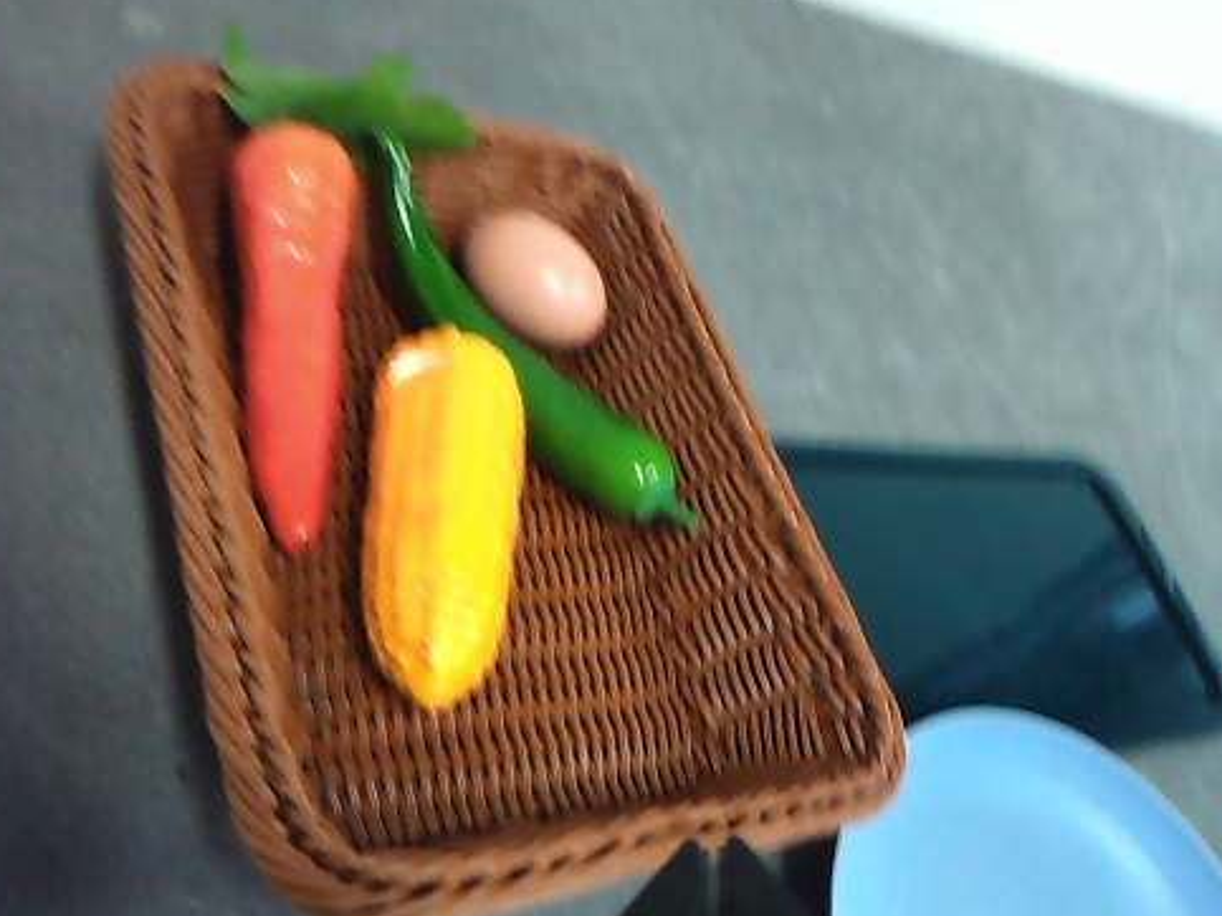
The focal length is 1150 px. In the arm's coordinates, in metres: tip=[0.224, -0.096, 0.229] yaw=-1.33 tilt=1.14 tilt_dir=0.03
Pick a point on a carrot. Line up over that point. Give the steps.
Carrot: at (292, 315)
Where the gripper would land: below the picture
Error right in the picture ~ -0.079 m
Error up in the picture ~ 0.241 m
Picture right, in the arm's axes = (cos(yaw), sin(yaw)) = (cos(-1.33), sin(-1.33)) = (0.238, -0.971)
Picture up, in the arm's axes = (-sin(yaw), cos(yaw)) = (0.971, 0.238)
Move = error right * picture right + error up * picture up = -0.079 * (0.238, -0.971) + 0.241 * (0.971, 0.238) = (0.215, 0.134) m
Goal = tip + move = (0.224, -0.096) + (0.215, 0.134) = (0.439, 0.038) m
Distance to move = sqrt(0.215**2 + 0.134**2) = 0.253 m
Already lined up (within 0.02 m)? 0.253 >= 0.02, so no
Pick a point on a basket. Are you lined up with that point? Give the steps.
Basket: at (269, 719)
Where the gripper would land: below the picture
Error right in the picture ~ -0.049 m
Error up in the picture ~ 0.097 m
Picture right, in the arm's axes = (cos(yaw), sin(yaw)) = (cos(-1.33), sin(-1.33)) = (0.238, -0.971)
Picture up, in the arm's axes = (-sin(yaw), cos(yaw)) = (0.971, 0.238)
Move = error right * picture right + error up * picture up = -0.049 * (0.238, -0.971) + 0.097 * (0.971, 0.238) = (0.083, 0.071) m
Goal = tip + move = (0.224, -0.096) + (0.083, 0.071) = (0.307, -0.025) m
Distance to move = sqrt(0.083**2 + 0.071**2) = 0.109 m
Lined up (within 0.02 m)? 0.109 >= 0.02, so no
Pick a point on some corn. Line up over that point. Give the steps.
Corn: at (444, 512)
Where the gripper would land: below the picture
Error right in the picture ~ -0.022 m
Error up in the picture ~ 0.176 m
Picture right, in the arm's axes = (cos(yaw), sin(yaw)) = (cos(-1.33), sin(-1.33)) = (0.238, -0.971)
Picture up, in the arm's axes = (-sin(yaw), cos(yaw)) = (0.971, 0.238)
Move = error right * picture right + error up * picture up = -0.022 * (0.238, -0.971) + 0.176 * (0.971, 0.238) = (0.166, 0.063) m
Goal = tip + move = (0.224, -0.096) + (0.166, 0.063) = (0.390, -0.033) m
Distance to move = sqrt(0.166**2 + 0.063**2) = 0.178 m
Already lined up (within 0.02 m)? 0.178 >= 0.02, so no
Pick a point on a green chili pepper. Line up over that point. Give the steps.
Green chili pepper: at (547, 406)
Where the gripper would land: below the picture
Error right in the picture ~ 0.006 m
Error up in the picture ~ 0.257 m
Picture right, in the arm's axes = (cos(yaw), sin(yaw)) = (cos(-1.33), sin(-1.33)) = (0.238, -0.971)
Picture up, in the arm's axes = (-sin(yaw), cos(yaw)) = (0.971, 0.238)
Move = error right * picture right + error up * picture up = 0.006 * (0.238, -0.971) + 0.257 * (0.971, 0.238) = (0.251, 0.055) m
Goal = tip + move = (0.224, -0.096) + (0.251, 0.055) = (0.475, -0.041) m
Distance to move = sqrt(0.251**2 + 0.055**2) = 0.257 m
Already lined up (within 0.02 m)? 0.257 >= 0.02, so no
